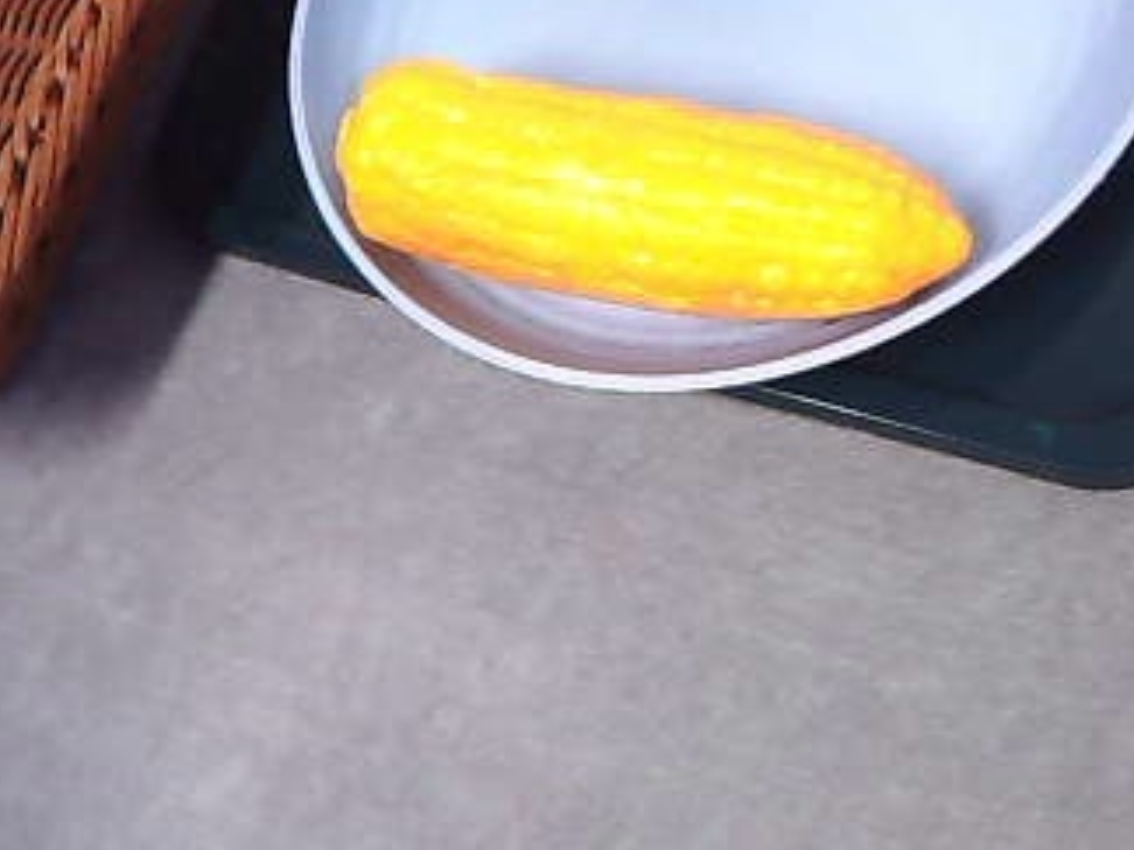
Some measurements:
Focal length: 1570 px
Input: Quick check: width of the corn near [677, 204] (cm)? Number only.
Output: 4
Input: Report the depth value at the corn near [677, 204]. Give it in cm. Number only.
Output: 33
